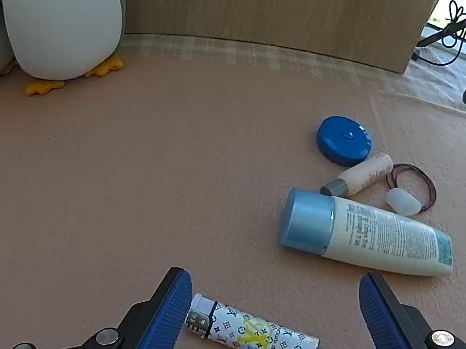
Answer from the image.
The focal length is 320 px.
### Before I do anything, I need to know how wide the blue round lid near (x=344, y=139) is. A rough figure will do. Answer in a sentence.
My estimate is 5cm.

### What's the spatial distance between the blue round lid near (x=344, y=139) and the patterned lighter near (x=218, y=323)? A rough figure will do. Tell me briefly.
About 18cm.

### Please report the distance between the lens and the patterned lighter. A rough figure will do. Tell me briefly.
17cm, roughly.

